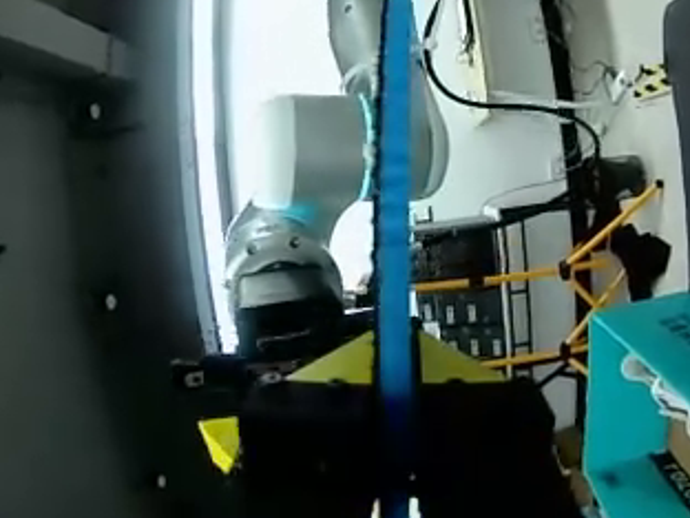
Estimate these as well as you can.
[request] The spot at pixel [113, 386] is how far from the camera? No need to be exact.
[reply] 3.09 metres
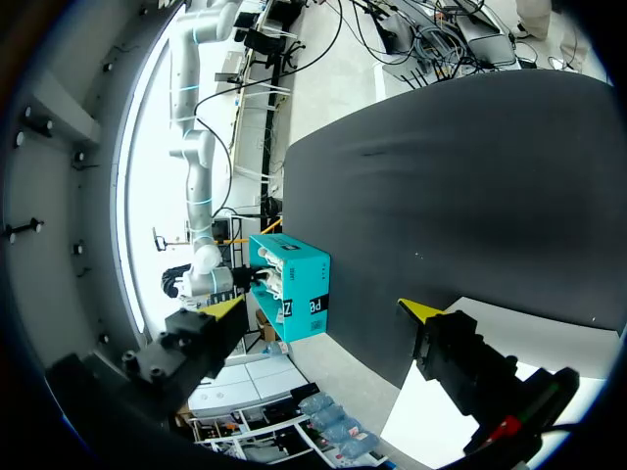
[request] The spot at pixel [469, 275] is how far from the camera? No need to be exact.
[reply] 0.28 metres
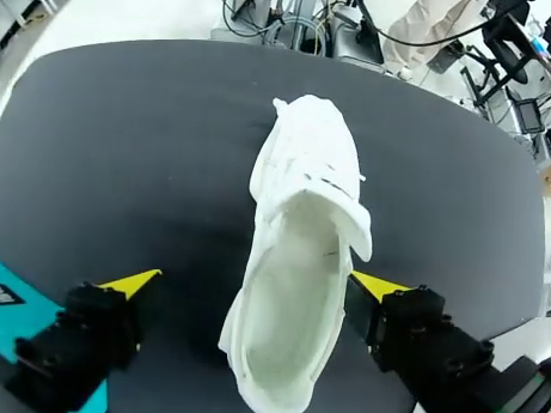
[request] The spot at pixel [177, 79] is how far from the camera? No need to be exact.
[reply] 0.28 metres
